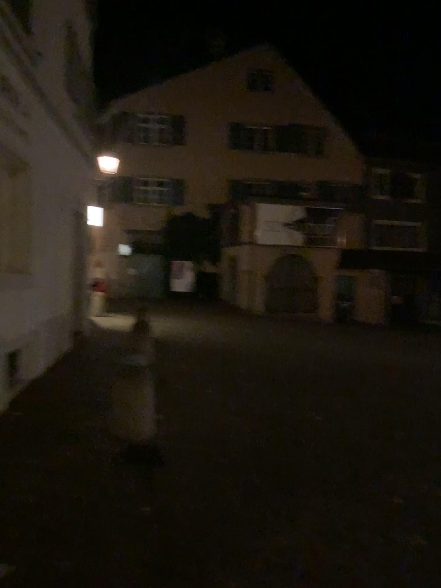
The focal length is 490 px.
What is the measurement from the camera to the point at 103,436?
4305 millimetres

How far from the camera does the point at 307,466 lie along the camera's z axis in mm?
4051

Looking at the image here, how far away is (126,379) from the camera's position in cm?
439

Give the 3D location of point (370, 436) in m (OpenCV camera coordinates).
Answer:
(1.48, 1.47, 4.83)

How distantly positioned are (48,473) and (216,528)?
4.35 feet

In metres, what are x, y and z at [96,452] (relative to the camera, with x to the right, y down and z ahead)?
(-0.99, 1.33, 3.94)

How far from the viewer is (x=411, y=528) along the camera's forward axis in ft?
10.5

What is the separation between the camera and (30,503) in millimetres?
3066

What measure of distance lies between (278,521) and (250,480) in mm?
576

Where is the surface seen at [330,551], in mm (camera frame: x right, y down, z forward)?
(651, 1545, 2865)

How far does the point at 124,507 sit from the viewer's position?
3.11 metres

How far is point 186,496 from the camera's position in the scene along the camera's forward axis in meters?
3.35

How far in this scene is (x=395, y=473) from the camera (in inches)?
160

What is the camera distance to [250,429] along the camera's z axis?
15.6 feet
